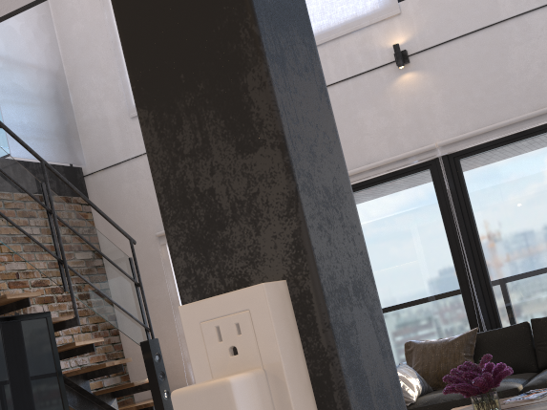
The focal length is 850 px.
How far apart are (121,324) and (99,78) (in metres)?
2.66

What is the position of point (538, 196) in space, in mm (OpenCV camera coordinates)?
(1985, -69, 6222)

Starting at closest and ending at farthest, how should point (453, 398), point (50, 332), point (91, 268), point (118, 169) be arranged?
point (453, 398) < point (50, 332) < point (91, 268) < point (118, 169)

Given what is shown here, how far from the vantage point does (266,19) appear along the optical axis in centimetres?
56

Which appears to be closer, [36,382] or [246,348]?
[246,348]

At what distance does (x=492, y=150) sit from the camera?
6394 mm

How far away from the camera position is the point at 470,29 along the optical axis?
6.43 meters

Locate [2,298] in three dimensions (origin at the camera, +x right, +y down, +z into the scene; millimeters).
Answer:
(-1716, 600, 5513)

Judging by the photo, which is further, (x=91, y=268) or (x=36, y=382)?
(x=91, y=268)

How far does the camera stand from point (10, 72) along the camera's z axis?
7480 millimetres

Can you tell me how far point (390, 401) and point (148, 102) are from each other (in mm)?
256

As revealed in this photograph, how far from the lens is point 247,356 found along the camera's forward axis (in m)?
0.50

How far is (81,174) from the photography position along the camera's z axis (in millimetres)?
8009

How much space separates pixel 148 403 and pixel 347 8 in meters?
3.50

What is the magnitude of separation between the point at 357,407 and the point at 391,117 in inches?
248

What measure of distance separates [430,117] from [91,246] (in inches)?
107

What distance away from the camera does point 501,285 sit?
20.7ft

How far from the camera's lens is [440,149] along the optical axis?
255 inches

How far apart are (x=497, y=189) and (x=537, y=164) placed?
350mm

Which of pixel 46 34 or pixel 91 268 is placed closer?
pixel 91 268

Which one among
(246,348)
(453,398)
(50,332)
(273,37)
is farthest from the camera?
(50,332)

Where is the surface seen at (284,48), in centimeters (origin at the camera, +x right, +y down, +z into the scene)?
(1, -10, 57)

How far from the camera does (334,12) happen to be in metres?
6.93
